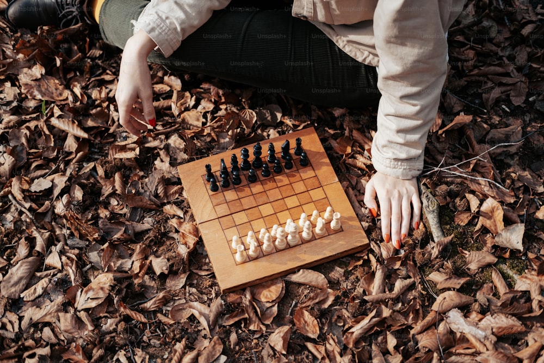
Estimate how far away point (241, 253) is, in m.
2.256
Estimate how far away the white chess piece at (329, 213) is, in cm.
239.1
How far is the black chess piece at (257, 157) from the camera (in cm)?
256.1
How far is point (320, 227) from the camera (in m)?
2.336
